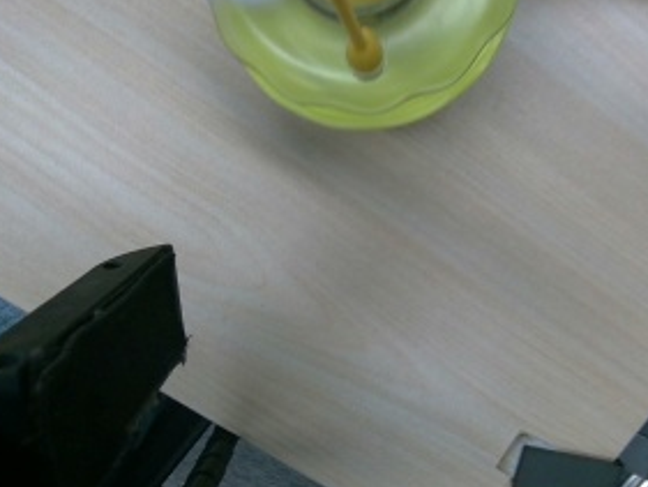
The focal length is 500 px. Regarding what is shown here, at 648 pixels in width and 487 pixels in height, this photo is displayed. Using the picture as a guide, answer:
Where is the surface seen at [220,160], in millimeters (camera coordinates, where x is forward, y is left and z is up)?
(193, 38, 31)

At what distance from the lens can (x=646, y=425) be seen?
0.676 feet

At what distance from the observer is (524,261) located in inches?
7.58

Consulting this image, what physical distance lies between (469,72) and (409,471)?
0.17 m

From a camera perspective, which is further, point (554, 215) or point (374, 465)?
point (374, 465)

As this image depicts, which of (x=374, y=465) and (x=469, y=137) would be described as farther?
(x=374, y=465)

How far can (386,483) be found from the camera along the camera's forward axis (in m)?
0.21

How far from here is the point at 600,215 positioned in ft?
0.61

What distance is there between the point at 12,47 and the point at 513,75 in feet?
0.60

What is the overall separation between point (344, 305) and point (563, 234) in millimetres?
92

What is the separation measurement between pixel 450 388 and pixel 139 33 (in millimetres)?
182

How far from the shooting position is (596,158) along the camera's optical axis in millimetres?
183

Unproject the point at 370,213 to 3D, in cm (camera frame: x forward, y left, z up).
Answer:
(19.3, -1.8, 1.2)

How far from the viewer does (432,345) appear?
0.20 metres

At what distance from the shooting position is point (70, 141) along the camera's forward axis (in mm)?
195

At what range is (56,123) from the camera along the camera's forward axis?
0.19 m

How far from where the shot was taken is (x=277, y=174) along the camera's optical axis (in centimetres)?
19.3

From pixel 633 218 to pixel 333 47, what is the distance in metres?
0.14

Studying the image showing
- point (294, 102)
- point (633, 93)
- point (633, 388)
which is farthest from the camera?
point (633, 388)

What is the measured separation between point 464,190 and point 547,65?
2.20 inches

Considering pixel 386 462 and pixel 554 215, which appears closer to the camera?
pixel 554 215

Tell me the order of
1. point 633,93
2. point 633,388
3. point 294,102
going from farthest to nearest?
1. point 633,388
2. point 633,93
3. point 294,102

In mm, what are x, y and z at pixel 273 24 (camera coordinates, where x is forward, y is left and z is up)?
(132, 13, 58)
